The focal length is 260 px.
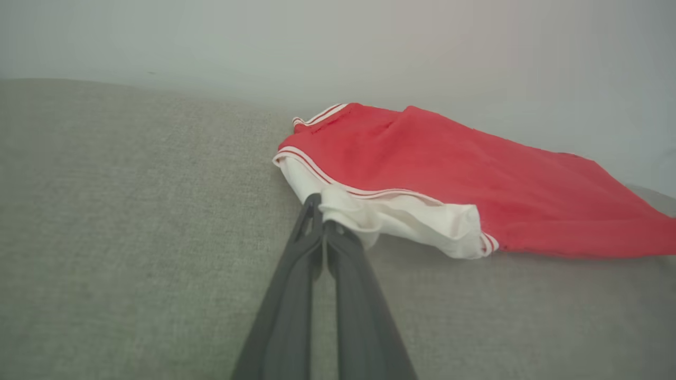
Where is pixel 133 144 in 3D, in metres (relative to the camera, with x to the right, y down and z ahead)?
(-0.164, -0.029, 0.208)

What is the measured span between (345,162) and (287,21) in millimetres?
256

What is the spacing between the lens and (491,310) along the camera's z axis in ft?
0.57

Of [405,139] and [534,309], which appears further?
[405,139]

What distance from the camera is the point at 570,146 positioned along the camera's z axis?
0.50 meters

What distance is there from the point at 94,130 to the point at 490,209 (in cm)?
35.1

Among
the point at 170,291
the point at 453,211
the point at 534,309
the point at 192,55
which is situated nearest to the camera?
the point at 170,291

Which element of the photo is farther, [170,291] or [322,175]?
[322,175]

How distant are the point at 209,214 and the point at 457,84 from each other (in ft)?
1.35

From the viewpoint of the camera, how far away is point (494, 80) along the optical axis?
0.41m

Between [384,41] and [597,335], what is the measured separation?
0.39 meters

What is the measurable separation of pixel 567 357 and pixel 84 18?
0.67m

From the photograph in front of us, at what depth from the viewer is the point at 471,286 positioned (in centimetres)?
18.6

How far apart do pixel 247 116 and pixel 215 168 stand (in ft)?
0.30

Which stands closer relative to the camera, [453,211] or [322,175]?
[453,211]

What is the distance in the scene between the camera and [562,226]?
0.802 feet

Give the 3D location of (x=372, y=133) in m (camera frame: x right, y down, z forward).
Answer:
(0.039, -0.052, 0.283)

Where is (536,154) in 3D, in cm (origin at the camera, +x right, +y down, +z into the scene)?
(26.5, -3.5, 33.9)

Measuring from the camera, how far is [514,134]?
0.48 meters

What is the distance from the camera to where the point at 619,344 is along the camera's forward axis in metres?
0.17

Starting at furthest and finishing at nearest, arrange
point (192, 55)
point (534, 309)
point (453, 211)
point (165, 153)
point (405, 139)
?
point (192, 55)
point (405, 139)
point (165, 153)
point (534, 309)
point (453, 211)

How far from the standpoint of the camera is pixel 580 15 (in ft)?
1.14

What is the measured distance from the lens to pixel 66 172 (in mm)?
174
